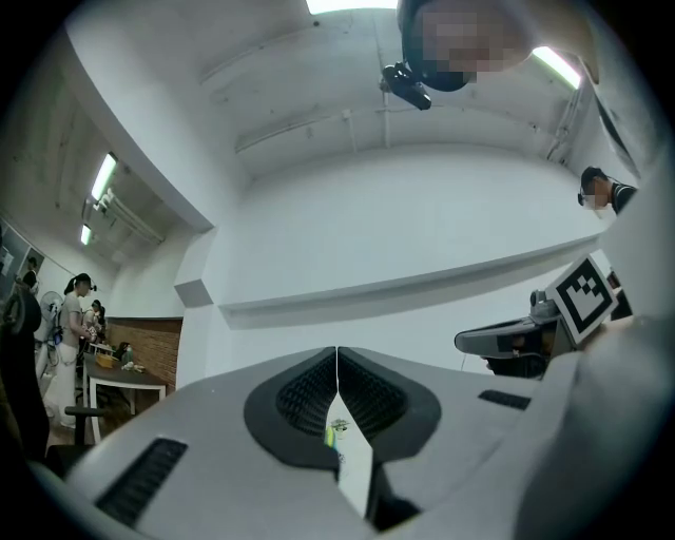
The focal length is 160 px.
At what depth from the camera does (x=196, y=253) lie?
3.517ft

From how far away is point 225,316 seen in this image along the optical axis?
3.403ft

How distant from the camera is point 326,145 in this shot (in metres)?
1.57

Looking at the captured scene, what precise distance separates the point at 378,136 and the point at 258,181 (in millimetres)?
1537

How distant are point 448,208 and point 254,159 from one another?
6.979 ft

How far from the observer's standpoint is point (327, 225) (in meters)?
1.12

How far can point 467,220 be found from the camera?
901mm

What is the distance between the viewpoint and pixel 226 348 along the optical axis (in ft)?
3.15

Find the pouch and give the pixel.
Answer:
[330, 435]

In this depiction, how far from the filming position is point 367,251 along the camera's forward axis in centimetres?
95.2

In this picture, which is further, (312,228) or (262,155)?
(262,155)

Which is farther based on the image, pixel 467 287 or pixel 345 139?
pixel 345 139

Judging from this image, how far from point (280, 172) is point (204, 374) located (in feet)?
7.06

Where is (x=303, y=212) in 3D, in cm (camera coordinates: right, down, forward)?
(-27.4, -46.5, 125.1)

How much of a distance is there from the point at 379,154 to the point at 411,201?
884mm

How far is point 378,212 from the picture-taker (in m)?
1.08

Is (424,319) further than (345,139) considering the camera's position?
No

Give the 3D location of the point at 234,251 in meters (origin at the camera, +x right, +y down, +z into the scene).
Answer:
(-0.869, -0.150, 1.221)
